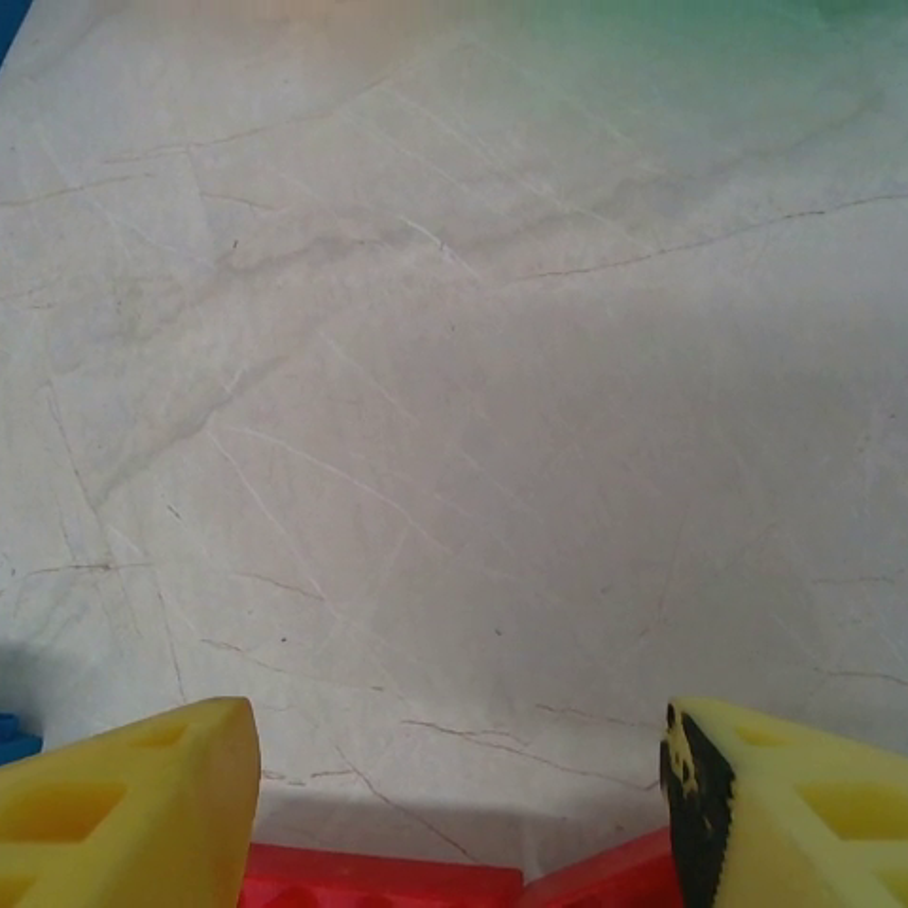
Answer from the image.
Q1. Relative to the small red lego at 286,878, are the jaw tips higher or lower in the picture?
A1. higher

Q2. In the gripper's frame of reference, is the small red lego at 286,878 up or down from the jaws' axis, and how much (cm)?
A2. down 5.7

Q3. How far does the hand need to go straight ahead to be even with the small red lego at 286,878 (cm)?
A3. 2.0

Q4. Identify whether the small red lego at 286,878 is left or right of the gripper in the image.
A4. left

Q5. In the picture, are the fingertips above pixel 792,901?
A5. yes

